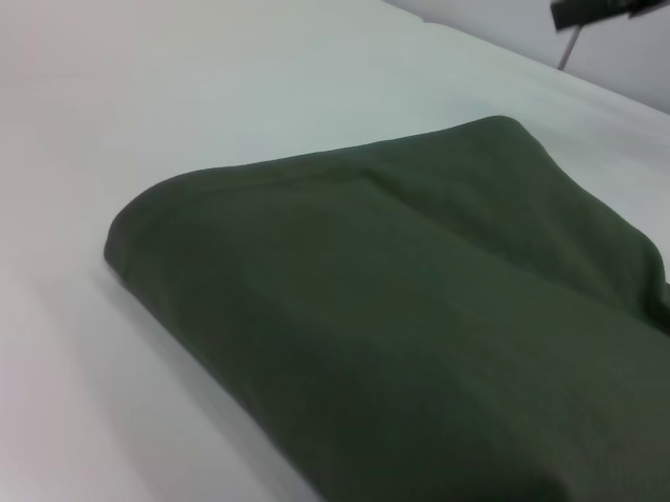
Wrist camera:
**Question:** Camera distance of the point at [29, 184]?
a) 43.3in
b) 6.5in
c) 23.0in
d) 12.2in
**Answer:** d) 12.2in

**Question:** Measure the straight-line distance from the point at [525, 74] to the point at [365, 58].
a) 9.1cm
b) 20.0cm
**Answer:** b) 20.0cm

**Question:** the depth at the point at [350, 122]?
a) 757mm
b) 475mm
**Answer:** b) 475mm

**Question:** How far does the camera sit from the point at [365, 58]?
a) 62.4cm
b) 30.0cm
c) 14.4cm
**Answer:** a) 62.4cm

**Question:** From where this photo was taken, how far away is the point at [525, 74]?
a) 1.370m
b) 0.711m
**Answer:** b) 0.711m

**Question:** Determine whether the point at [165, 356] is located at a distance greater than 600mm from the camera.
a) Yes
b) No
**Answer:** b) No

